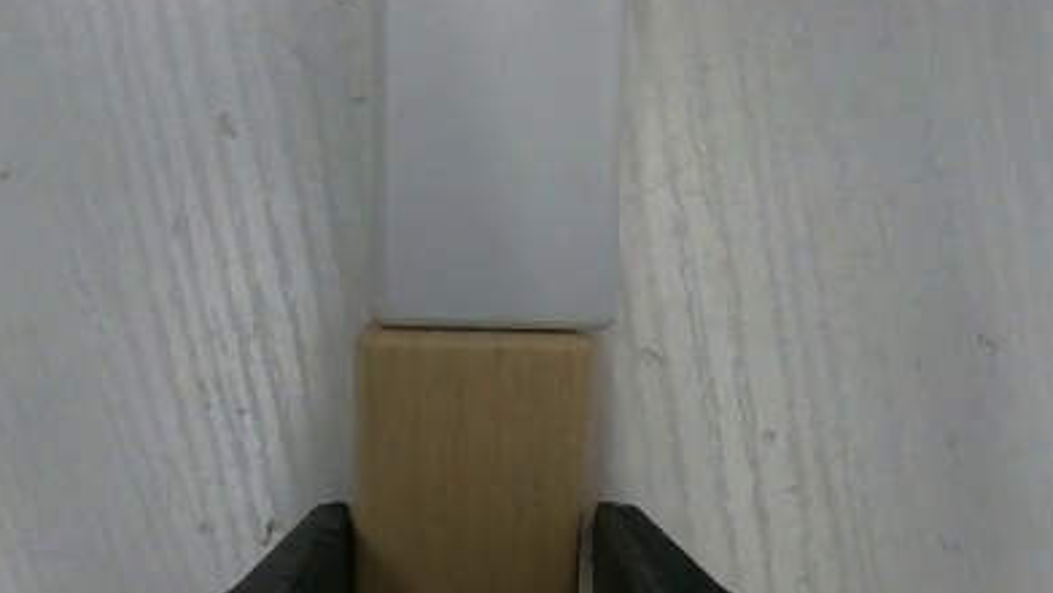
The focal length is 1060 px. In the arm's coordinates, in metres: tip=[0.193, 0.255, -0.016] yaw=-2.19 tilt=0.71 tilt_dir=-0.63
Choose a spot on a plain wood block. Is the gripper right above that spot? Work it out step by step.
Plain wood block: pixel (467, 521)
Going straight down, the gripper lands at: (480, 500)
Error right in the image ~ -0.001 m
Error up in the image ~ 0.002 m
Image right, in the arm's axes = (cos(yaw), sin(yaw)) = (cos(-2.19), sin(-2.19)) = (-0.580, -0.814)
Image up, in the arm's axes = (-sin(yaw), cos(yaw)) = (0.814, -0.580)
Move = error right * image right + error up * image up = -0.001 * (-0.580, -0.814) + 0.002 * (0.814, -0.580) = (0.002, 0.000) m
Goal = tip + move = (0.193, 0.255) + (0.002, 0.000) = (0.195, 0.255) m
Distance to move = sqrt(0.002**2 + 0.000**2) = 0.002 m
Lined up (within 0.02 m)? 0.002 < 0.02, so yes
